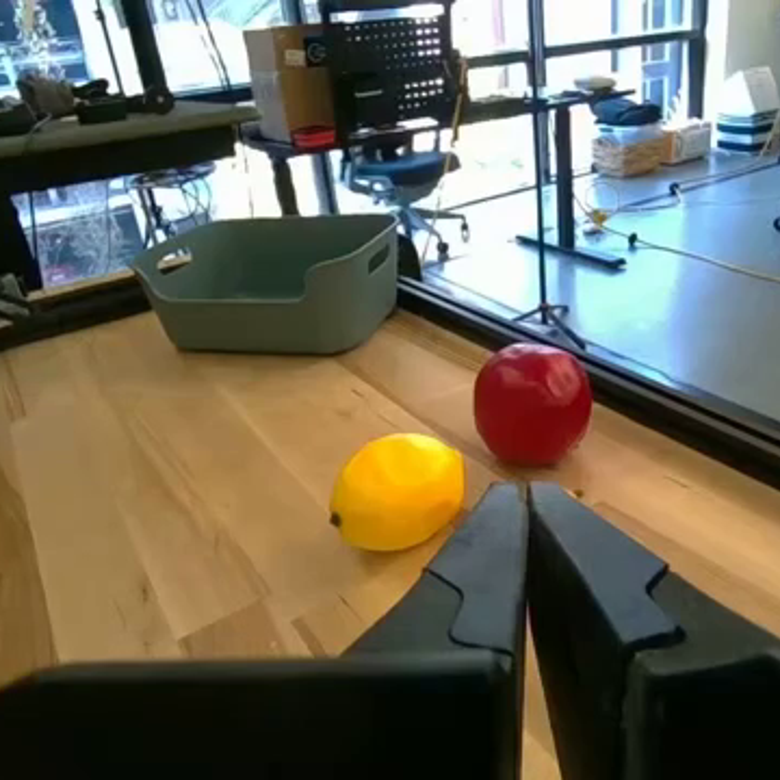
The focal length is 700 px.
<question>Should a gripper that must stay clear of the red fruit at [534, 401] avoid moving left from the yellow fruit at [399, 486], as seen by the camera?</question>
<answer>No</answer>
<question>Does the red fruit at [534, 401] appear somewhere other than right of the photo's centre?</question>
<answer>No</answer>
